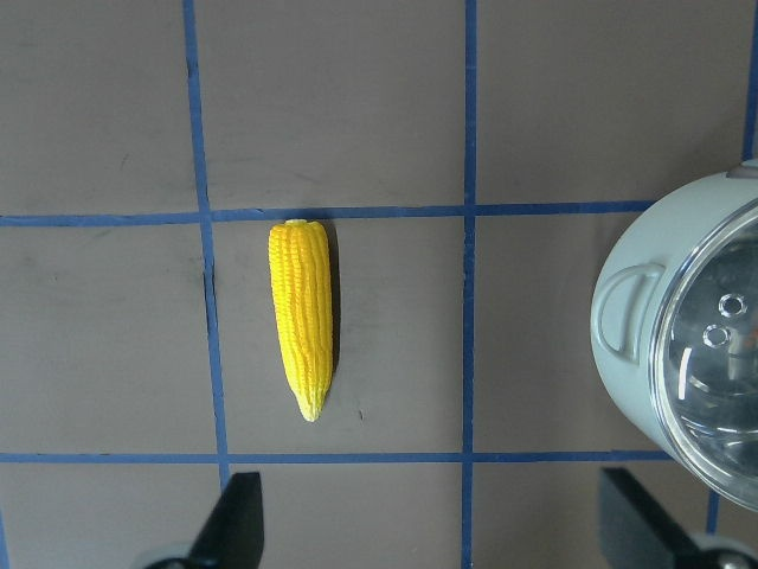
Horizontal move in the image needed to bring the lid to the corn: left.
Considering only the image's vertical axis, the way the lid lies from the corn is down.
